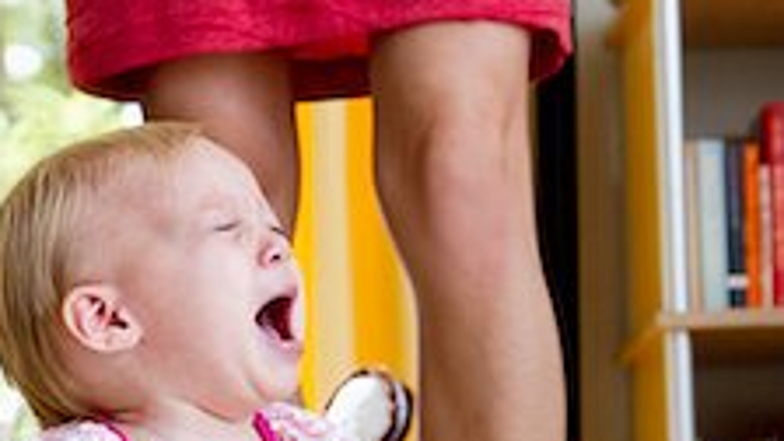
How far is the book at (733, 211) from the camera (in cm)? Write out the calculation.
Endpoints: (732, 138), (736, 306)
True span ≈ 22.0 cm
Span in pixels = sqrt((736 - 732)^2 + (306 - 138)^2) = 168 px
Focal length ≈ 2310 px
Depth = focal length * true span / span in pixels = 2310 * 22.0 / 168 = 302.5 cm
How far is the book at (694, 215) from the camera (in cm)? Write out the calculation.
Endpoints: (690, 139), (695, 310)
True span ≈ 22.3 cm
Span in pixels = sqrt((695 - 690)^2 + (310 - 139)^2) = 171 px
Depth = focal length * true span / span in pixels = 2310 * 22.3 / 171 = 301.2 cm
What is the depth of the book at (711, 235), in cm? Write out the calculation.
Endpoints: (709, 138), (714, 311)
True span ≈ 22.6 cm
Span in pixels = sqrt((714 - 709)^2 + (311 - 138)^2) = 173 px
Depth = focal length * true span / span in pixels = 2310 * 22.6 / 173 = 301.8 cm
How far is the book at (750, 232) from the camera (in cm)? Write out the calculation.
Endpoints: (750, 139), (753, 307)
True span ≈ 22.0 cm
Span in pixels = sqrt((753 - 750)^2 + (307 - 139)^2) = 168 px
Depth = focal length * true span / span in pixels = 2310 * 22.0 / 168 = 302.5 cm
